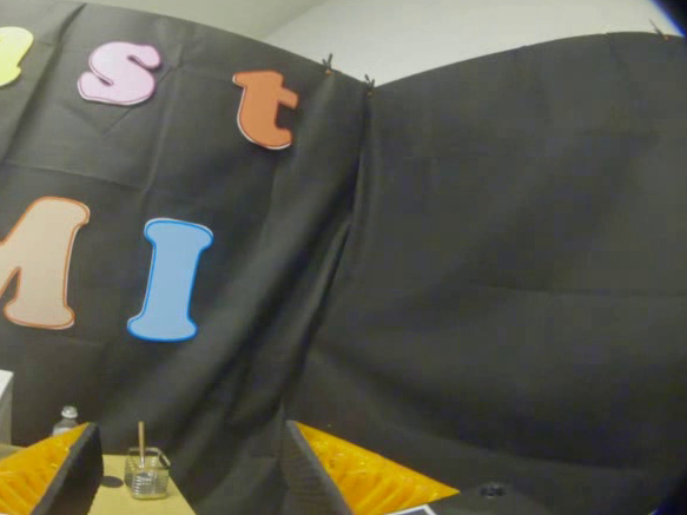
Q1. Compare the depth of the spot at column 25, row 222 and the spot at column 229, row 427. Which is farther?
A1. spot at column 229, row 427

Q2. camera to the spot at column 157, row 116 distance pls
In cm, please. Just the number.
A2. 74.9

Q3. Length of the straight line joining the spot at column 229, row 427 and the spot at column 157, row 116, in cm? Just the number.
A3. 90.4

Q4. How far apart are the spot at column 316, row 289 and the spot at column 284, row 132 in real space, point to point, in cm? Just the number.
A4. 47.6

